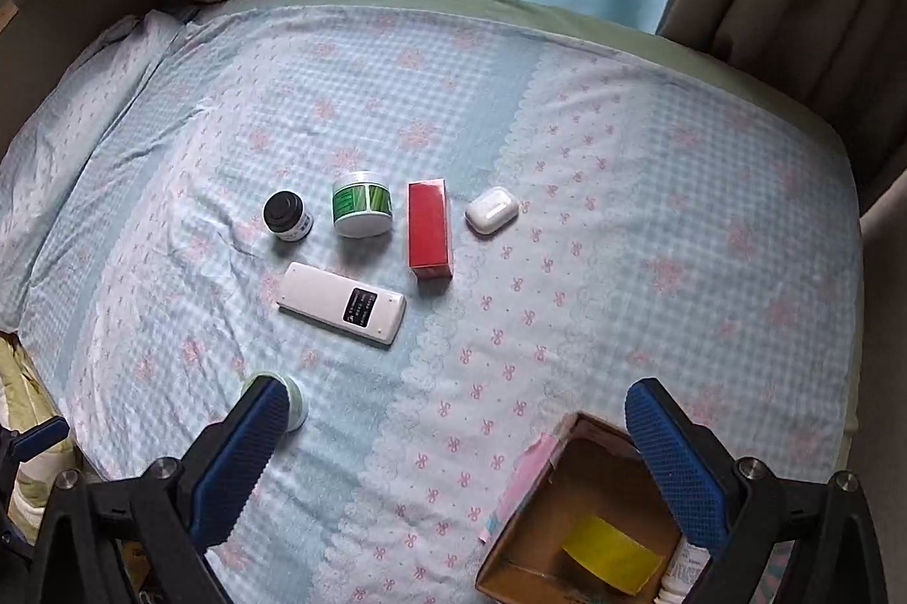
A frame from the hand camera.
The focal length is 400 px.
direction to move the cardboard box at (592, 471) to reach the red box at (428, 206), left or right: left
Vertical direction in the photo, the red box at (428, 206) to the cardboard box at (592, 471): down.
